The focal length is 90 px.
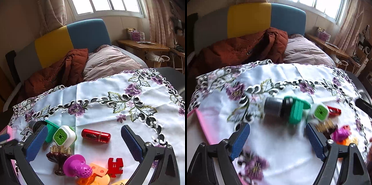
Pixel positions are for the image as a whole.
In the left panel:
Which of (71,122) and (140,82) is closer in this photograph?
(71,122)

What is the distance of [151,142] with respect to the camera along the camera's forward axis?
0.501 feet

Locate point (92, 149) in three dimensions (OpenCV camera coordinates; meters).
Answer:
(0.003, 0.136, 0.177)

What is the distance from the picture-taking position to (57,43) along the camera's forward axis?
2.326 feet

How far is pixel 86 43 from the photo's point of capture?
753 millimetres

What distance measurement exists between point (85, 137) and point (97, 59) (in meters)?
0.491

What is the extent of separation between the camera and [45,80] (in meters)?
0.616

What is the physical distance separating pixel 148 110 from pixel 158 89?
0.393 ft

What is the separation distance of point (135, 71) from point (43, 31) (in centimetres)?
107.1

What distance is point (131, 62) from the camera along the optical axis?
0.463 meters

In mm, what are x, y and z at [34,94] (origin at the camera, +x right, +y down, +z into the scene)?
(-406, 6, 526)

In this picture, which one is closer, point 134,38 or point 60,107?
point 60,107

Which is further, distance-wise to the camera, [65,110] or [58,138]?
[65,110]

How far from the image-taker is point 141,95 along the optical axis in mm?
271

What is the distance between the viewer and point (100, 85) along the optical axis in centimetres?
35.4

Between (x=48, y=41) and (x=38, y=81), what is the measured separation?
0.434 m

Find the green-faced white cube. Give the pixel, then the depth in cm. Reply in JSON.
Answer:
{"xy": [64, 136], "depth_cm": 17.2}

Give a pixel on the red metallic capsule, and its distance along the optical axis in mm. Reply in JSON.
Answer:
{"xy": [96, 136], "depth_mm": 185}

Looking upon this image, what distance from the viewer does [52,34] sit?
67.2cm
